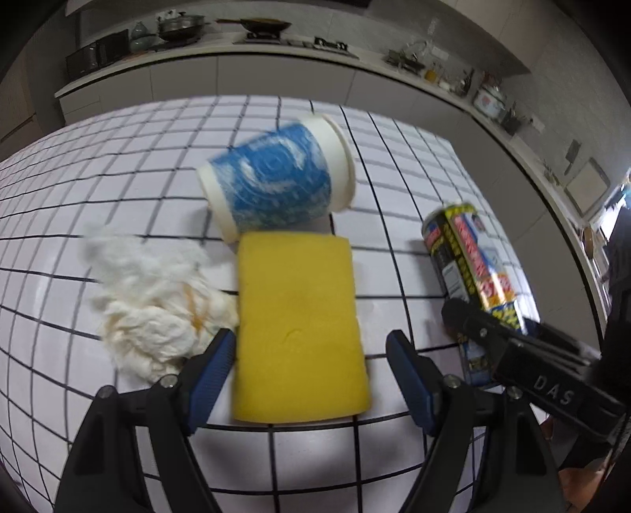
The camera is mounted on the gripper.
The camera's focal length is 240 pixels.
<question>What's the minimum gripper opening that fits around the yellow sponge at pixel x=301, y=369? (Unit: metres)</question>
<answer>0.060 m</answer>
<question>What is the depth value of the white tissue at pixel x=158, y=303? (Unit: metres)</question>
<answer>0.093 m</answer>
